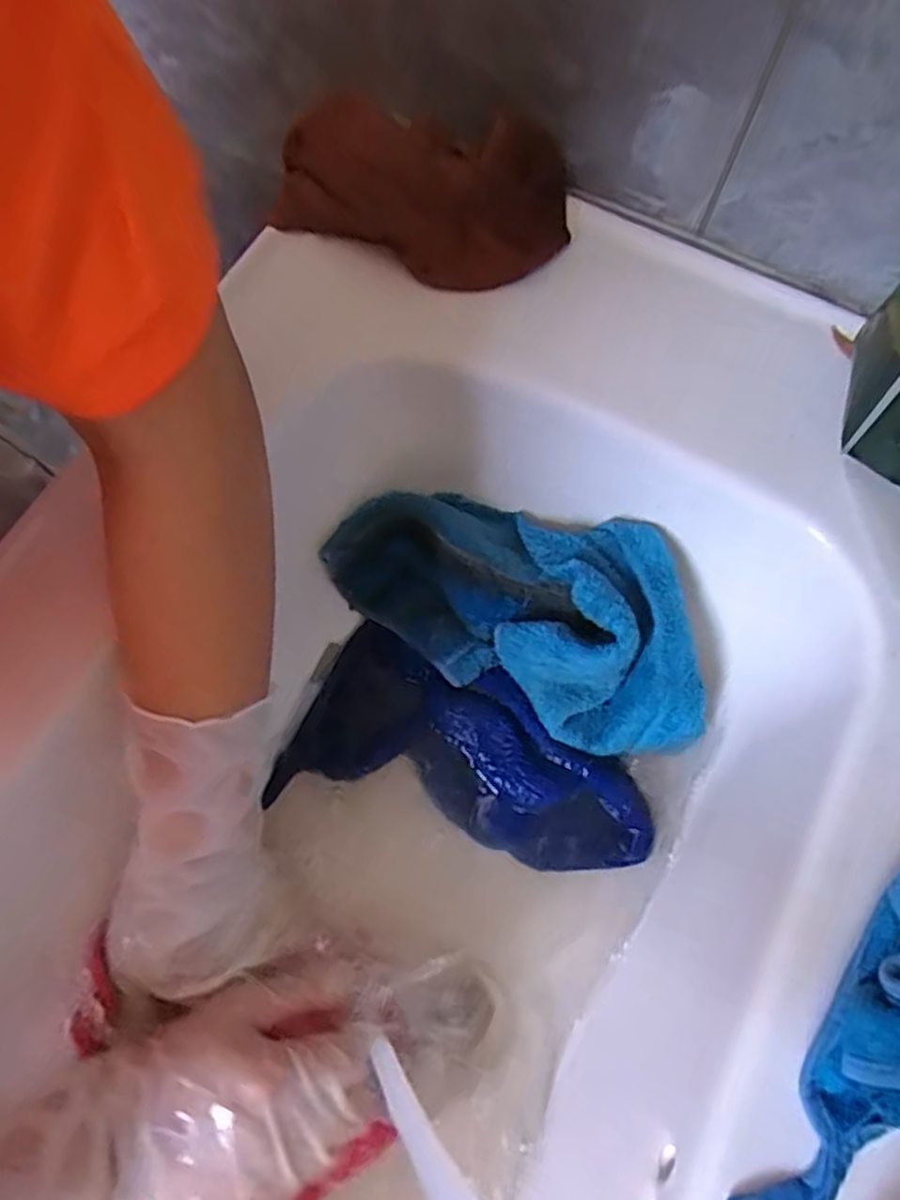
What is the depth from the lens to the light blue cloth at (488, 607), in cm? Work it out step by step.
Edges: (323, 567), (690, 619)
Real span parallel to the image plane ≈ 20.3 cm
Span in pixels = √((690 - 323)² + (619 - 567)²) = 371 px
Focal length ≈ 720 px
Depth = focal length · real span / span in pixels = 720 · 20.3 / 371 = 39.4 cm
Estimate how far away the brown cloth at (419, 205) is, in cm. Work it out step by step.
Edges: (275, 199), (570, 235)
Real span parallel to the image plane ≈ 15.6 cm
Span in pixels = √((570 - 275)² + (235 - 199)²) = 297 px
Depth = focal length · real span / span in pixels = 720 · 15.6 / 297 = 37.8 cm
